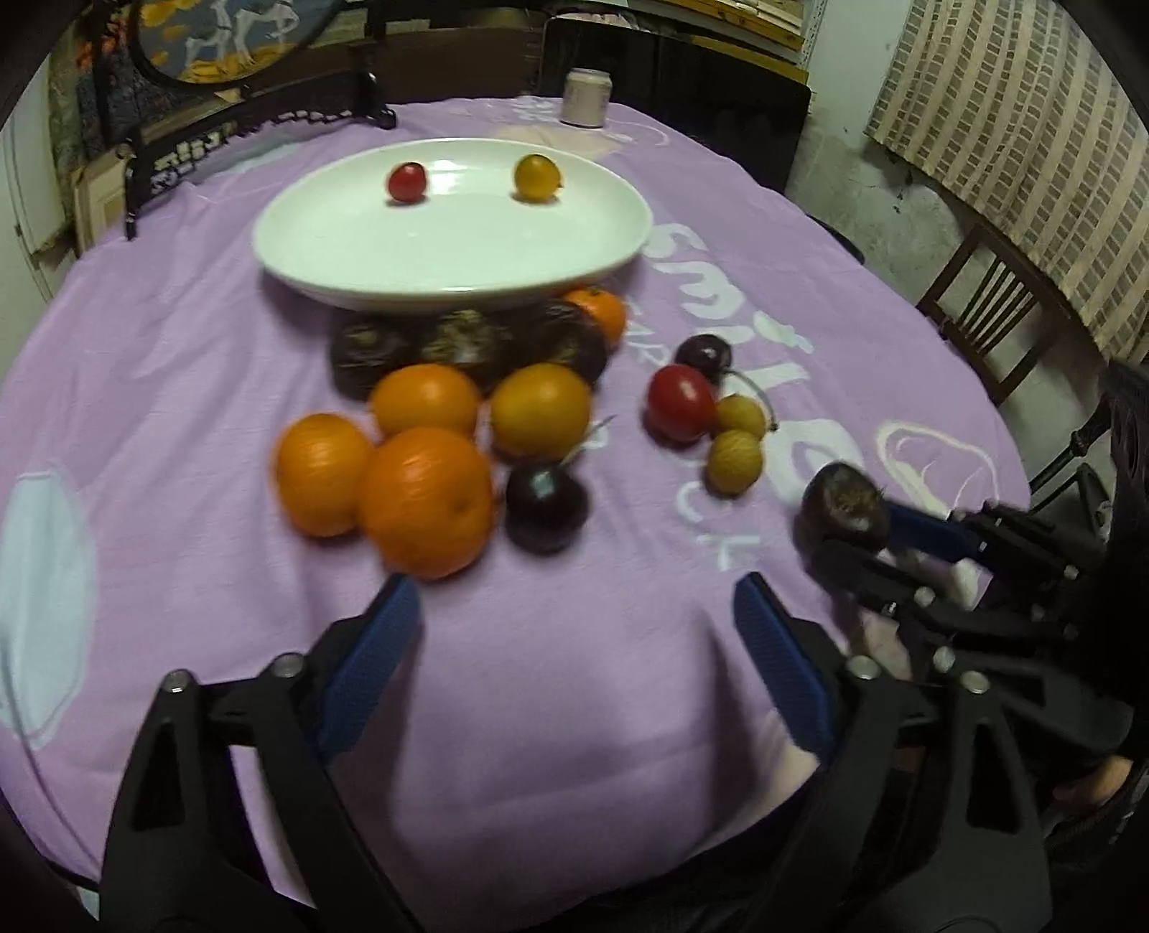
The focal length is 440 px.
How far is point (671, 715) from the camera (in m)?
0.12
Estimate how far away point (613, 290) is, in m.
0.25
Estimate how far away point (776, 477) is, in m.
0.18
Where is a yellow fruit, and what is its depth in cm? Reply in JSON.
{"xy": [536, 175], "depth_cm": 27.4}
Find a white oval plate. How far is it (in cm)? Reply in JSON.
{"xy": [444, 291], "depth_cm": 16.7}
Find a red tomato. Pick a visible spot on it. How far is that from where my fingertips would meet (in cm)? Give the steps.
Where the fingertips would meet: pixel (573, 570), depth: about 13.1 cm
Red tomato: pixel (681, 410), depth: about 17.4 cm
Forward = object depth - fingertip depth = 17.4 - 13.1 = 4.3 cm
Right of the fingertips: about 4.3 cm
Down from the fingertips: about -5.3 cm
Total distance = sqrt(forward^2 + right^2 + down^2) = sqrt(4.3^2 + 4.3^2 + (-5.3)^2) = 8.1 cm
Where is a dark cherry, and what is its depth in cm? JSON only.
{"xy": [545, 507], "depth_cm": 13.3}
